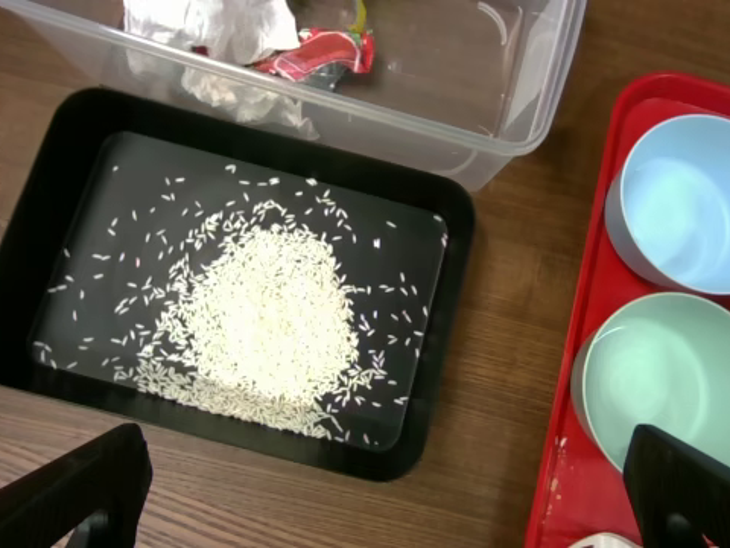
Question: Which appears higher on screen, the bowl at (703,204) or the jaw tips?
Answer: The bowl at (703,204) is higher in the shot.

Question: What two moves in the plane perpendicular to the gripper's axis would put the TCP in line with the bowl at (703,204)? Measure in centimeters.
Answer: You'd move 22.9 cm to the right and 3.9 cm down.

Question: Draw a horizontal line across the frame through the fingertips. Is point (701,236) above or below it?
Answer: In the frame, point (701,236) is above the fingertips.

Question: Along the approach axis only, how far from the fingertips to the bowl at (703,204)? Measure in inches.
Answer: 10.9 in forward.

